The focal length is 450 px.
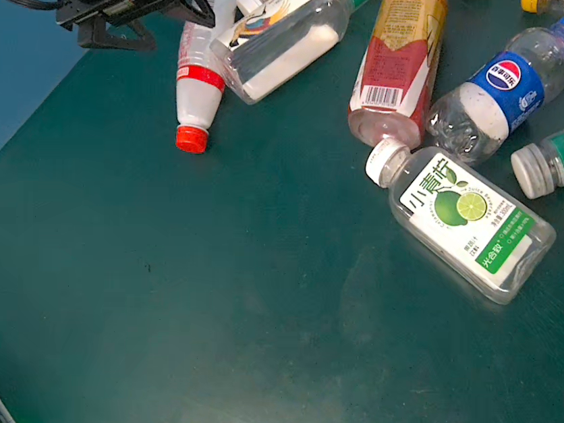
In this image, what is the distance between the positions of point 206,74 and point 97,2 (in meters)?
0.125

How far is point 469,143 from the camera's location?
35.3 centimetres

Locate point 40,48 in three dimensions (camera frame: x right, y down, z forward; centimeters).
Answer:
(-28.8, -18.7, 60.0)

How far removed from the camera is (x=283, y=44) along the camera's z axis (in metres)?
0.455

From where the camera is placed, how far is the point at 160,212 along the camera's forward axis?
1.632 ft

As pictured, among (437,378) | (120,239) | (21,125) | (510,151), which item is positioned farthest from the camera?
(21,125)

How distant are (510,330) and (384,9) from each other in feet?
0.949

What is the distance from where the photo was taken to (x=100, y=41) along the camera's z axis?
0.414 meters

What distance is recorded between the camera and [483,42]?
1.417 ft

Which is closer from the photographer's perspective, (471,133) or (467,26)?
(471,133)

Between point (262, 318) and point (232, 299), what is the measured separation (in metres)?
0.035

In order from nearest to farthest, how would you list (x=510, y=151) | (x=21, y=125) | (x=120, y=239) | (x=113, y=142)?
(x=510, y=151) → (x=120, y=239) → (x=113, y=142) → (x=21, y=125)

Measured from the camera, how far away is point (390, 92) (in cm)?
37.2

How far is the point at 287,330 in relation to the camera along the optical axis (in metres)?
0.404

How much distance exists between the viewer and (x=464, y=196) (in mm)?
347

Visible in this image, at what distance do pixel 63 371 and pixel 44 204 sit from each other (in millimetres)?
185

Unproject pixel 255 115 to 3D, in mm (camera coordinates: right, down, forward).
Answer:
(-24, -98, 500)

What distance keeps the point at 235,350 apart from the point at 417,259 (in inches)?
7.04

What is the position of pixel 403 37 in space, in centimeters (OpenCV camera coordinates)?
(11.0, -14.4, 38.8)

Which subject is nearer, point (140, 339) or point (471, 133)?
point (471, 133)

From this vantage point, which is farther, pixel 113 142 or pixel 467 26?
pixel 113 142

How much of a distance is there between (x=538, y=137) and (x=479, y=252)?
13.3 cm

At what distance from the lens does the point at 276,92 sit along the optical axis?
0.500m
